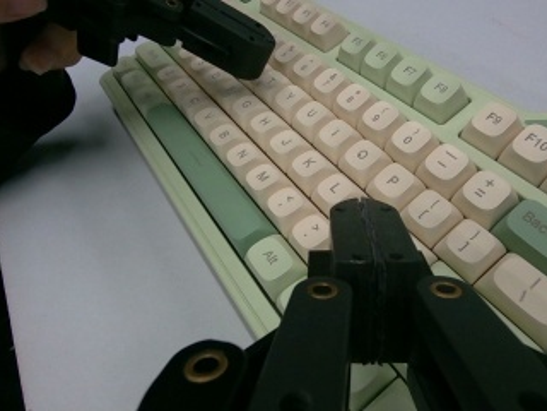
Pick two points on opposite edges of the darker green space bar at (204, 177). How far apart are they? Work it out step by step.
True size ≈ 1.6 cm
Opposite edges: (192, 186), (221, 165)
Size in the image = √((221 - 192)² + (186 - 165)²) = 36 px
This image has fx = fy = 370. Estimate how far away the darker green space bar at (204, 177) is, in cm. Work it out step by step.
Depth = focal length · true size / size in the image = 370 · 1.6 / 36 = 16.4 cm
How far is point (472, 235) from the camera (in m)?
0.12
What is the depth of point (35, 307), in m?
0.18
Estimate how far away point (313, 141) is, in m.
0.17
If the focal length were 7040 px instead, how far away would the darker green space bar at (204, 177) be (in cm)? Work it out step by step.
Depth = focal length · true size / size in the image = 7040 · 1.6 / 36 = 312.9 cm
